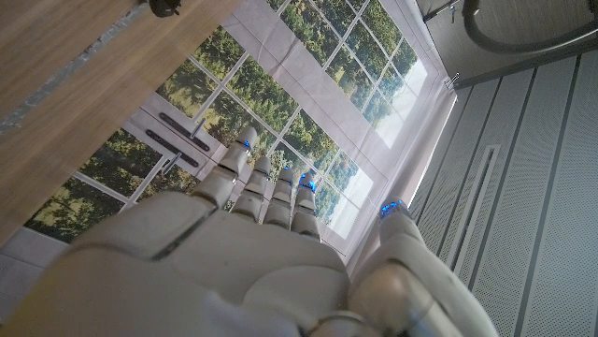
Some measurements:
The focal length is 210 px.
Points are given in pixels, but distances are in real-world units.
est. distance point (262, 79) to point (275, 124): 4.6 inches
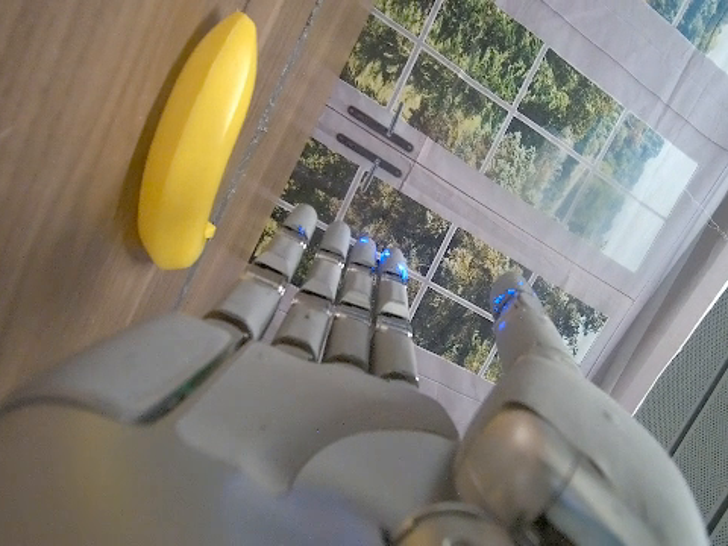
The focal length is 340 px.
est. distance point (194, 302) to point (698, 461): 59.9 inches
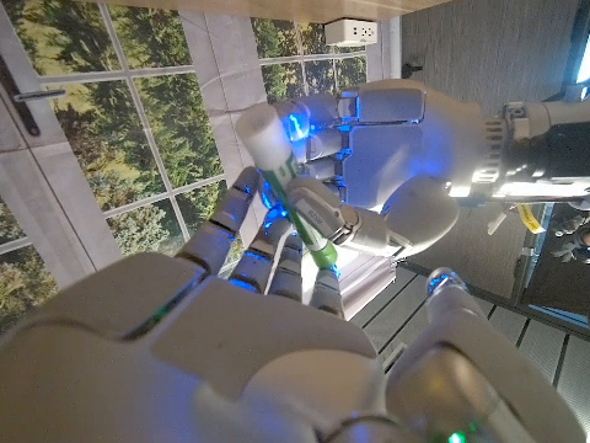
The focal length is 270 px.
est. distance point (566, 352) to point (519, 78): 54.8 inches
